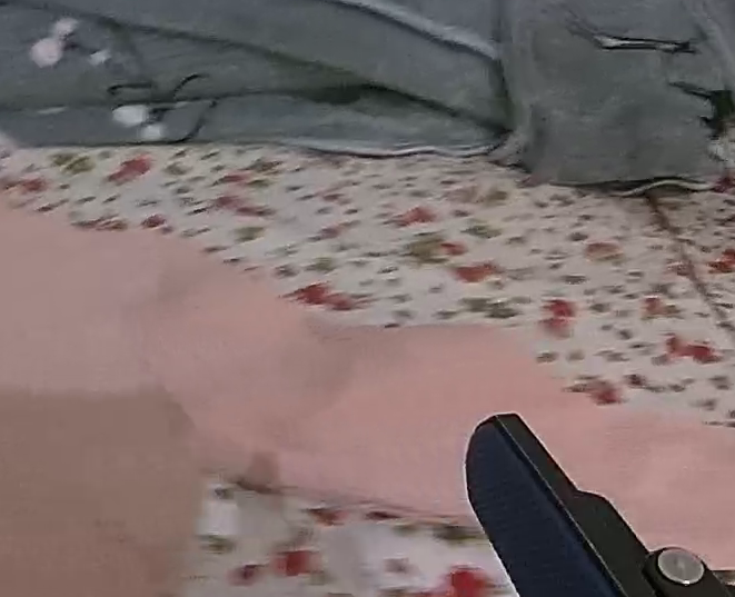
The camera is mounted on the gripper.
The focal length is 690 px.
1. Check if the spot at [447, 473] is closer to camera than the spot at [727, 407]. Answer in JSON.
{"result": true}
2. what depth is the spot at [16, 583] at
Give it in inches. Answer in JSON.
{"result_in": 7.7}
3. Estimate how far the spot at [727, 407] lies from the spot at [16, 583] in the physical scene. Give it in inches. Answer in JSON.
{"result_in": 13.9}
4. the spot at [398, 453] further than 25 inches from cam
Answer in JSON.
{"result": false}
